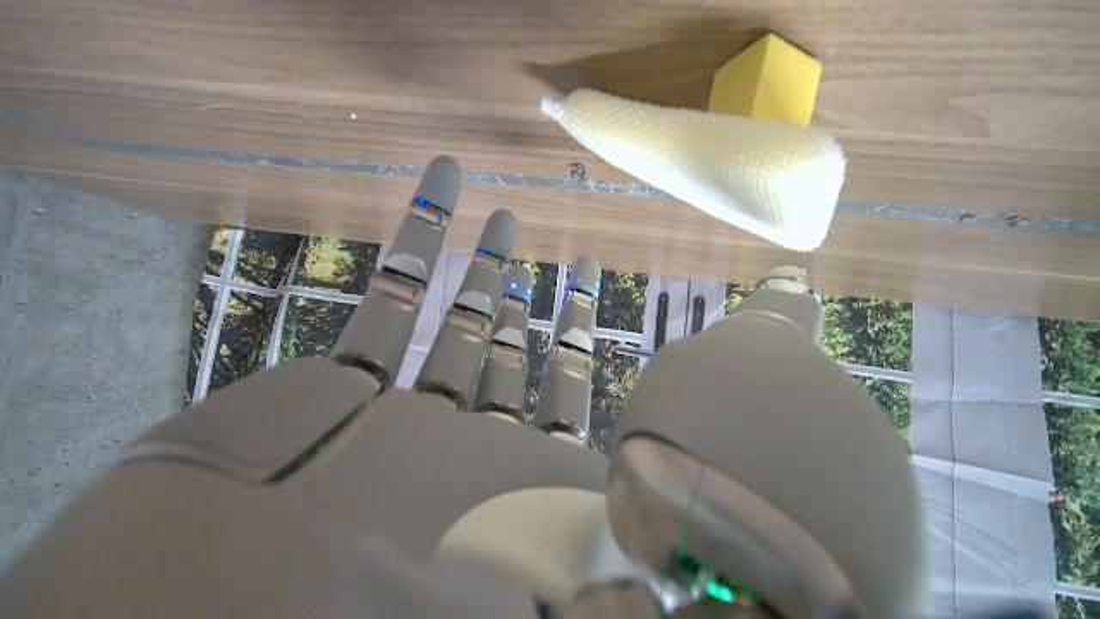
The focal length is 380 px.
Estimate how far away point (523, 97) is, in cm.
17.4
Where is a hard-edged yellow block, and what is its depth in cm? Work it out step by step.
Pixel: (767, 78)
Edge pixels: (720, 69), (818, 85)
Size in the image = √((818 - 720)² + (85 - 69)²) = 99 px
True size ≈ 3.2 cm
Distance from the camera = focal length × true size / size in the image = 380 × 3.2 / 99 = 12.3 cm
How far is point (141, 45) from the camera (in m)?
0.174
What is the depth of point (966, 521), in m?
0.438
